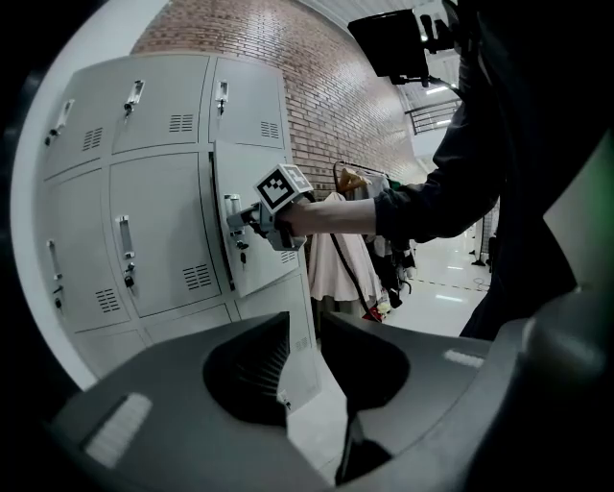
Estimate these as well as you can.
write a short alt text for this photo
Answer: a person in dark clothes reaches toward a grey metal locker near a brick wall and a rack of clothes.
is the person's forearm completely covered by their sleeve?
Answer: no, part of it is bare
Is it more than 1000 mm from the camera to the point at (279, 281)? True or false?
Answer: false
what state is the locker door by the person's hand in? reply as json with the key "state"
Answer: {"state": "slightly open"}
